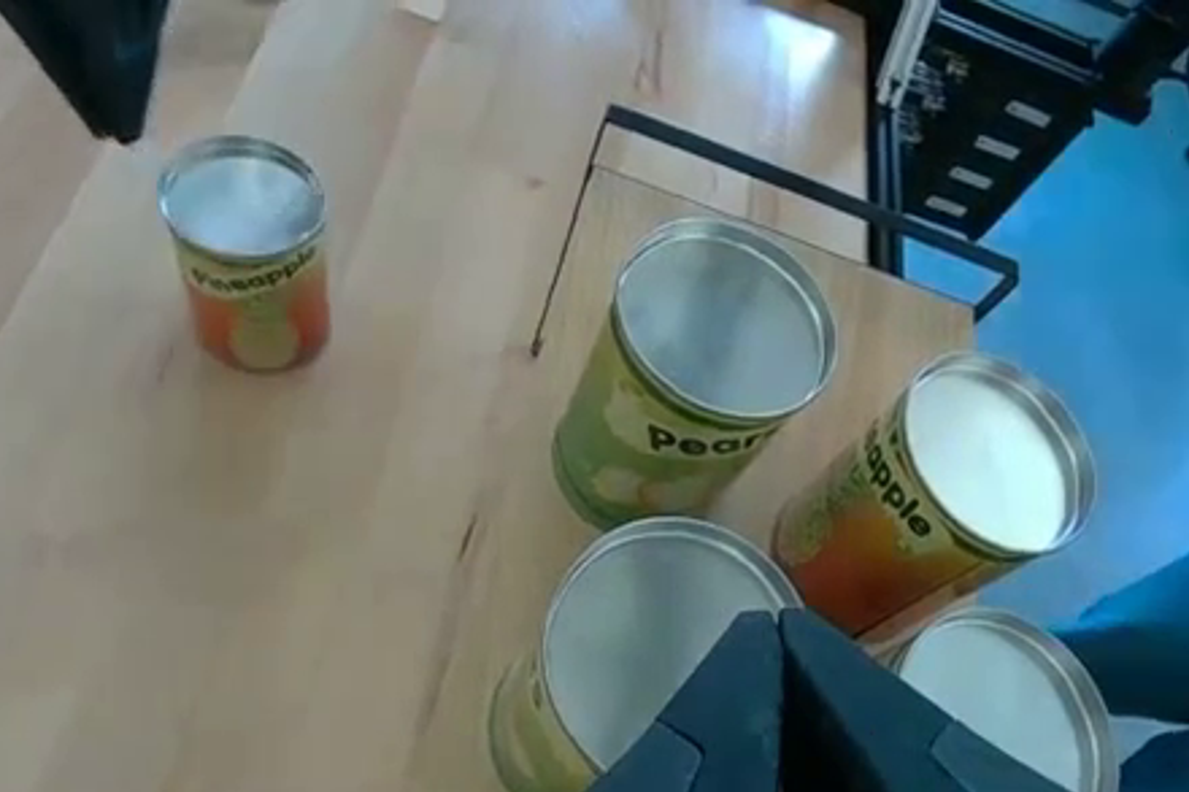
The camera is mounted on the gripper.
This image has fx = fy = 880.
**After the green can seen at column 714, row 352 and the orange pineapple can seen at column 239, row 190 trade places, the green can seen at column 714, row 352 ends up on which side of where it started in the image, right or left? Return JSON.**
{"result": "left"}

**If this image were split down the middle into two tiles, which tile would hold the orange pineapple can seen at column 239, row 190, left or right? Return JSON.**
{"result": "left"}

